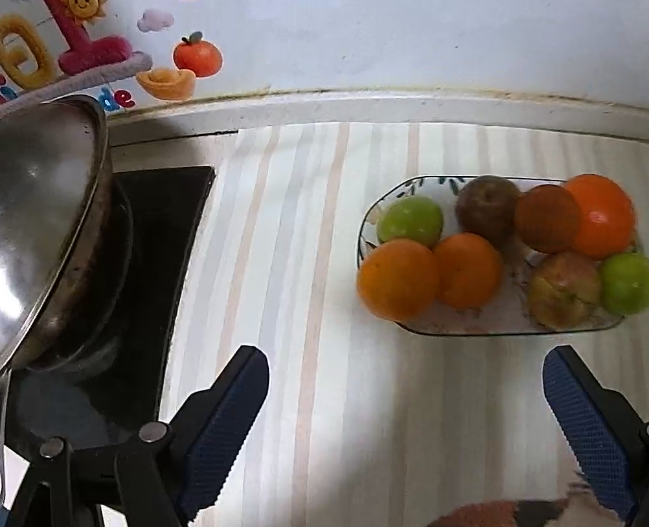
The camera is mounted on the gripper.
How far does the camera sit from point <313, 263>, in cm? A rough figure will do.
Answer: 39
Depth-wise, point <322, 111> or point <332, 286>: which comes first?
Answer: point <332, 286>
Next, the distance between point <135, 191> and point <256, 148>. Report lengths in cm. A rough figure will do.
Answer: 17
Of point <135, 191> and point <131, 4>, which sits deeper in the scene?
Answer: point <135, 191>
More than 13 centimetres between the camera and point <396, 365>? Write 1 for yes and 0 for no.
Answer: 1
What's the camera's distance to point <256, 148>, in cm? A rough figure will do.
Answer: 46
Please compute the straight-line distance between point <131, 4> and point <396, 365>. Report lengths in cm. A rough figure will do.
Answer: 45
